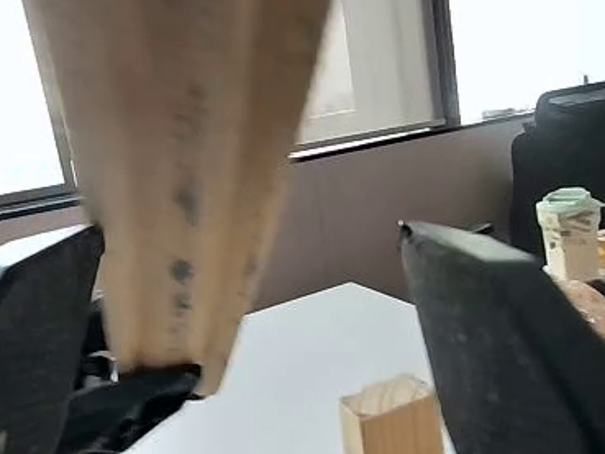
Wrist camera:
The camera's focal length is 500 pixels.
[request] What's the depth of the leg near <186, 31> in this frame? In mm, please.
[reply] Roughly 80 millimeters
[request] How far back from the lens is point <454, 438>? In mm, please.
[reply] Roughly 88 millimeters
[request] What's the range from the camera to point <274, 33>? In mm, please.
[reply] Roughly 83 millimeters
